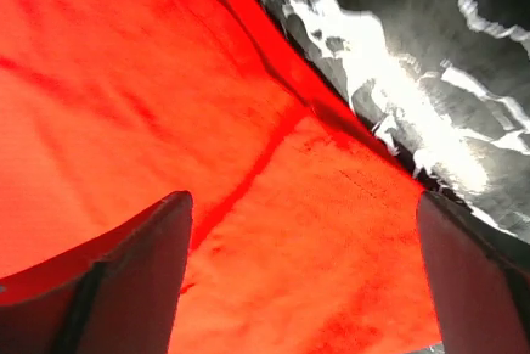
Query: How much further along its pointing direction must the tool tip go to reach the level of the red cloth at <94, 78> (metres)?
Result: 0.097m in the pointing direction.
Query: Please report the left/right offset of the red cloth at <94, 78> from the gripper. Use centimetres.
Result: Approximately 10.6cm to the left.
